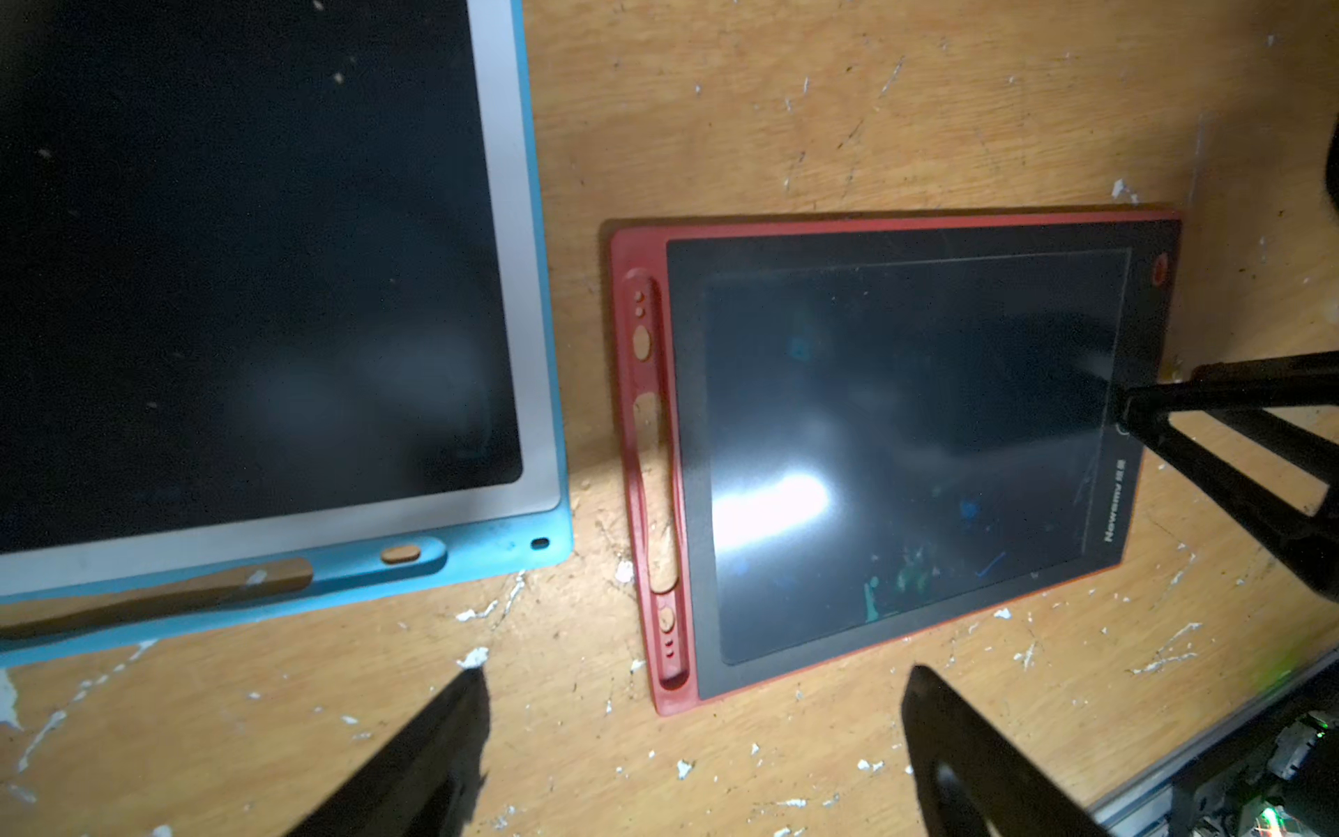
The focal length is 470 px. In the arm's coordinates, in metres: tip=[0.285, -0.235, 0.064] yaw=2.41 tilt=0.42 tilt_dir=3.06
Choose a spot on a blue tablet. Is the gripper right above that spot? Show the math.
Blue tablet: at (252, 305)
Spot straight below the gripper: (624, 558)
Error right in the image ≈ -0.080 m
Error up in the image ≈ 0.072 m
Image right, in the arm's axes = (cos(yaw), sin(yaw)) = (cos(2.41), sin(2.41)) = (-0.744, 0.668)
Image up, in the arm's axes = (-sin(yaw), cos(yaw)) = (-0.668, -0.744)
Move = error right * image right + error up * image up = -0.080 * (-0.744, 0.668) + 0.072 * (-0.668, -0.744) = (0.011, -0.107) m
New position = tip + move = (0.285, -0.235) + (0.011, -0.107) = (0.296, -0.342) m
Length of the move = sqrt(0.011^2 + (-0.107)^2) = 0.108 m
Lined up (within 0.02 m)? 0.108 >= 0.02, so no
